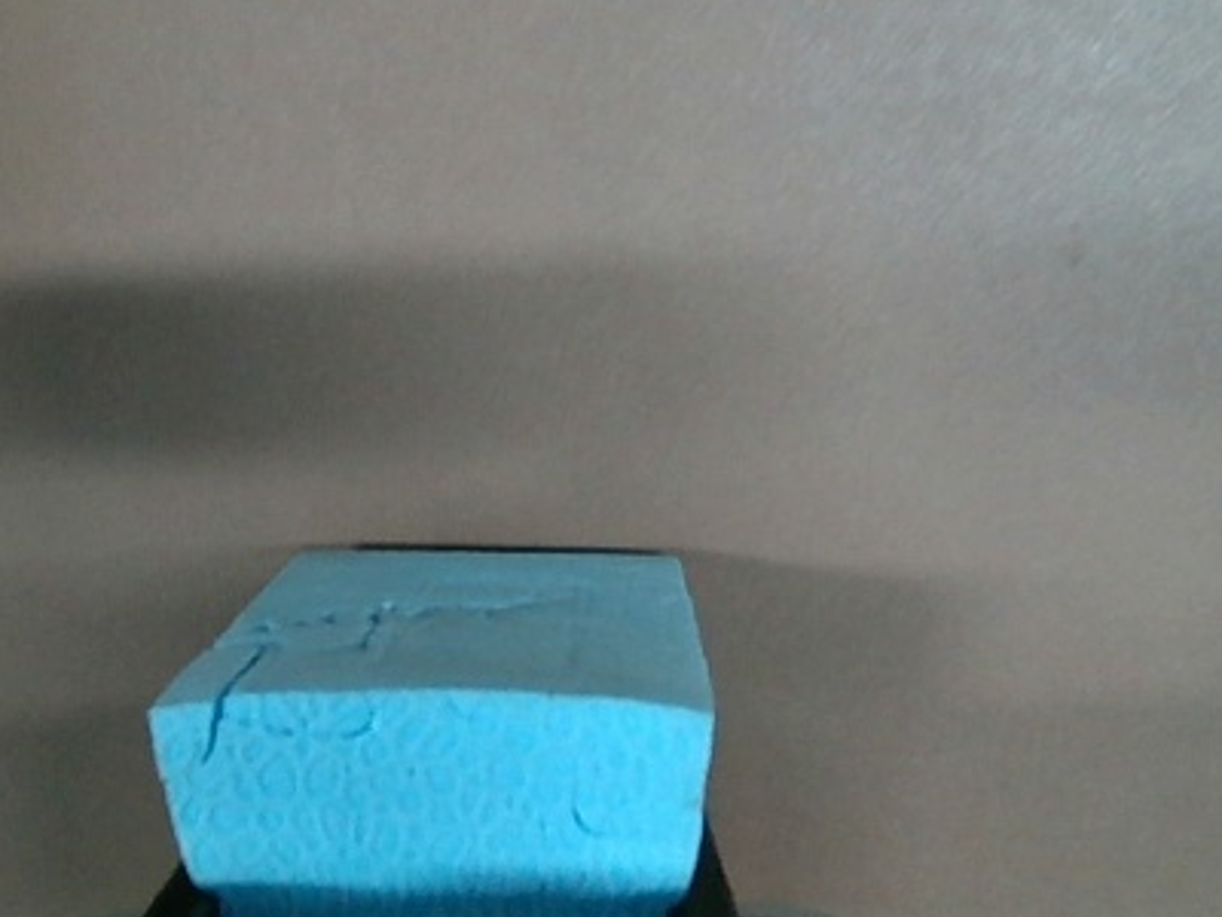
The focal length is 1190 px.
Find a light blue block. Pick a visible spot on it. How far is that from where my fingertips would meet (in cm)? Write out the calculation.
Where the fingertips would meet: at (461, 835), depth ≈ 16.4 cm
Light blue block: at (432, 759), depth ≈ 11.9 cm
Forward = object depth - fingertip depth = 11.9 - 16.4 = -4.5 cm
Right of the fingertips ≈ 0.0 cm
Down from the fingertips ≈ -2.4 cm
Straight-line distance = √(forward² + right² + down²) = √((-4.5)² + 0.0² + (-2.4)²) = 5.1 cm
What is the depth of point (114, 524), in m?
0.195
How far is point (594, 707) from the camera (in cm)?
11.9
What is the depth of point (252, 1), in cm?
18.0
